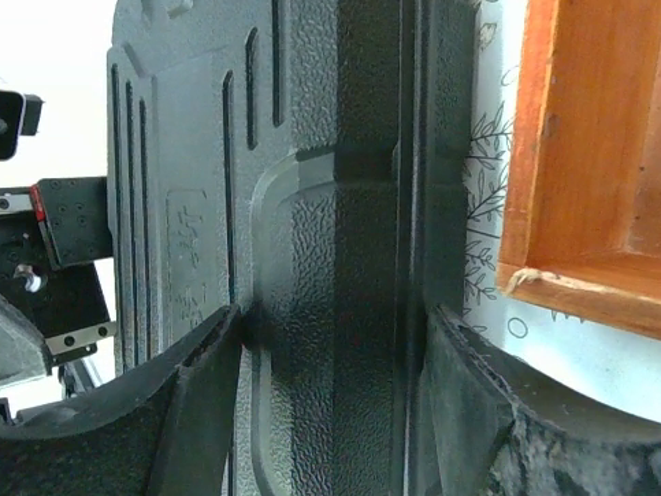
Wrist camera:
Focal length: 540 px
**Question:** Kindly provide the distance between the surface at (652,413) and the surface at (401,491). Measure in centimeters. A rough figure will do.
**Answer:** 7

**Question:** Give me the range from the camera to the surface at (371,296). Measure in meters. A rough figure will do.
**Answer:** 0.13

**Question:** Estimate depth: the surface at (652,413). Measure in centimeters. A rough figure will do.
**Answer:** 13

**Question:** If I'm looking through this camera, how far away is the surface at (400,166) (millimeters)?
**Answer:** 128

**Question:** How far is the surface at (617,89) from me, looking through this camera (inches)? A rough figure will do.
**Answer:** 4

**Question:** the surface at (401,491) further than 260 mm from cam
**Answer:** nope

